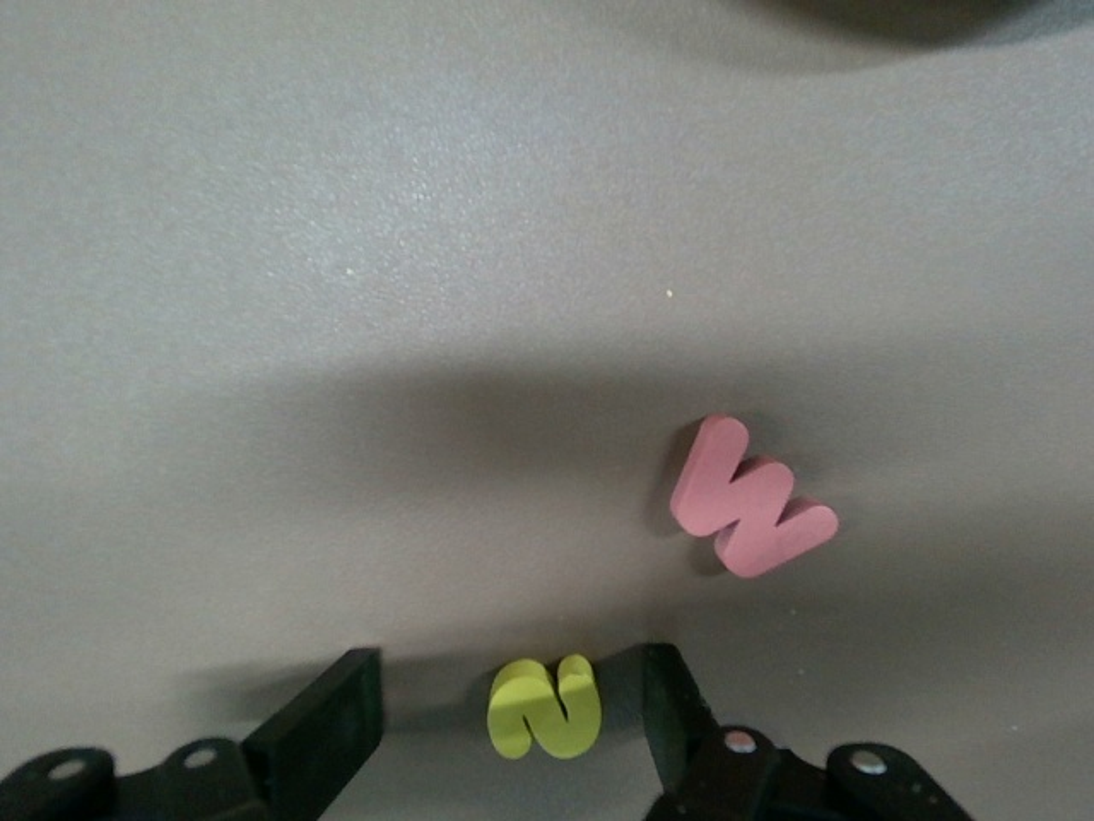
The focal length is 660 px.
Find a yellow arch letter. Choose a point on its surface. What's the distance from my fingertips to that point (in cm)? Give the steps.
Where the fingertips would meet: at (510, 668), depth ≈ 16.4 cm
Yellow arch letter: at (525, 710), depth ≈ 14.4 cm
Forward = object depth − fingertip depth = 14.4 − 16.4 = -2.0 cm
Right of the fingertips ≈ 0.5 cm
Down from the fingertips ≈ 0.1 cm
Total distance = √(forward² + right² + down²) = √((-2.0)² + 0.5² + 0.1²) = 2.1 cm
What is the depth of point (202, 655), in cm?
14.3
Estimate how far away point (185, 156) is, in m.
0.129
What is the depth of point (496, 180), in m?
0.134
